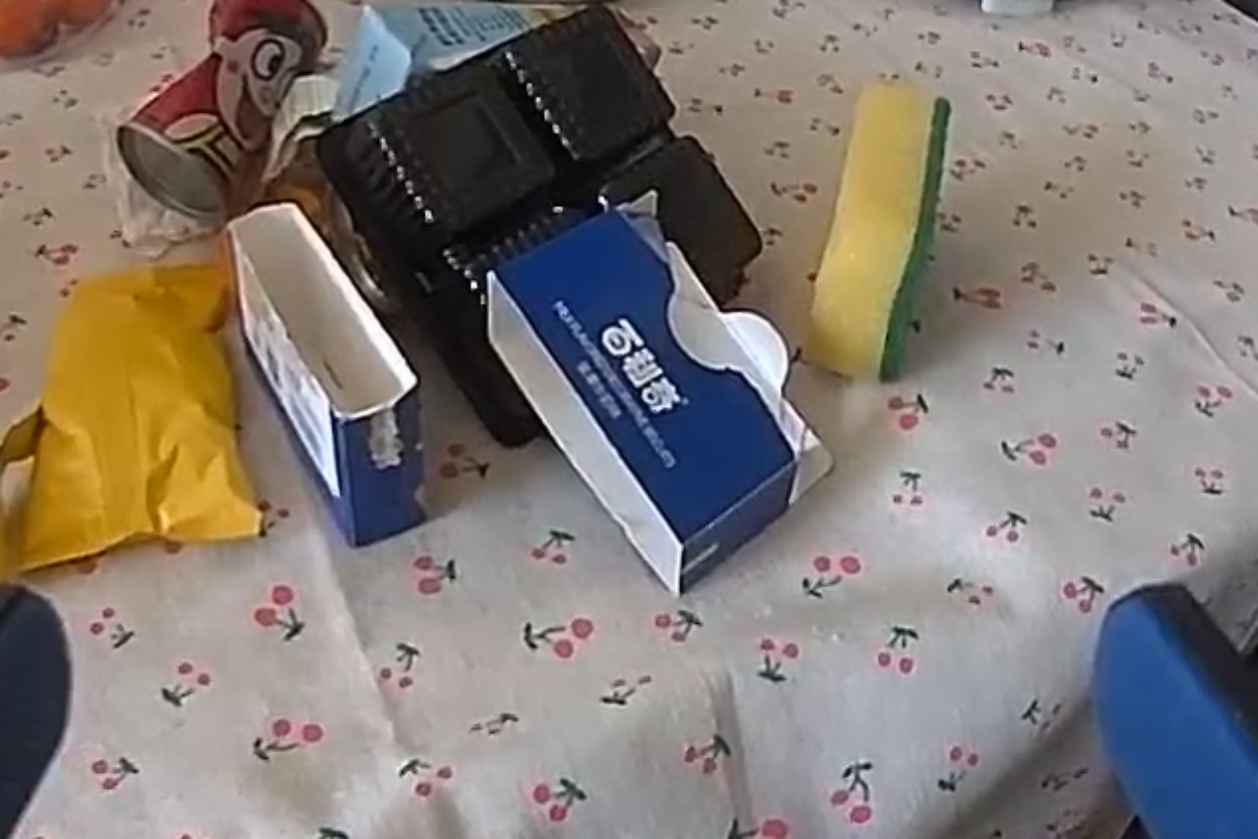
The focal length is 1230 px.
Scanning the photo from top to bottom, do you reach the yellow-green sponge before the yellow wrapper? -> yes
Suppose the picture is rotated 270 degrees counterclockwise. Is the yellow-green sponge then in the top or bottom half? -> bottom
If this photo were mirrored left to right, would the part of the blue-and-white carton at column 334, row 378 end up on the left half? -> no
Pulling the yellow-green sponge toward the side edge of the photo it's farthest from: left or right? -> left
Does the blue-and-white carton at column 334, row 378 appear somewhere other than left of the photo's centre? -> no
